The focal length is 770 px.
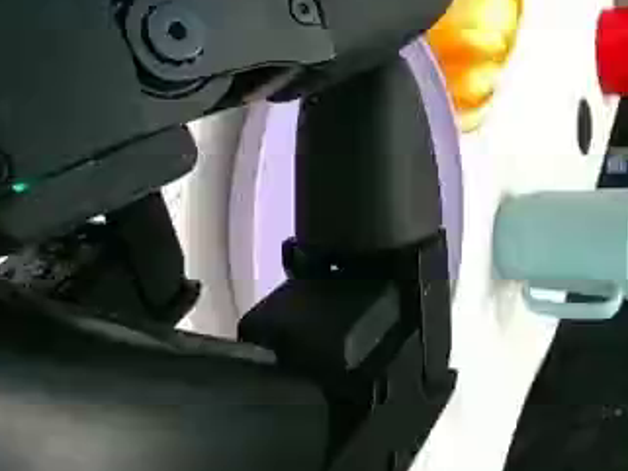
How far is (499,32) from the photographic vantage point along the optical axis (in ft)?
1.394

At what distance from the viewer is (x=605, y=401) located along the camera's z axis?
94.9cm

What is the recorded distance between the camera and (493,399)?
56.5 cm

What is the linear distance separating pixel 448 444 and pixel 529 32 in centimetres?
32.5

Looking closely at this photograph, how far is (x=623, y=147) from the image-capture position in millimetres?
1325

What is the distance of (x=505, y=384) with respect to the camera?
23.06 inches

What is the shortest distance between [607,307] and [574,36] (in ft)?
1.066

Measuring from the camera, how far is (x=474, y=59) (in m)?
0.421

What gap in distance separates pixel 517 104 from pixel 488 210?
9.8cm

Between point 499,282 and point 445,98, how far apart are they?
205mm

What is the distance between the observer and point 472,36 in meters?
0.414

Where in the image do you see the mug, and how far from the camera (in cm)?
(574,247), 51.8 cm

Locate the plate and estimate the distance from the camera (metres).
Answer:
[278, 167], 0.308 metres

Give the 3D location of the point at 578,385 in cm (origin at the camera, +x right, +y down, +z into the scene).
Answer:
(33.9, 19.3, 97.7)

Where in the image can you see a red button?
[625, 51]

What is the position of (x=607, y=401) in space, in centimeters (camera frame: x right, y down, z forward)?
(36.6, 20.8, 94.8)

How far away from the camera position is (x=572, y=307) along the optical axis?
508 mm
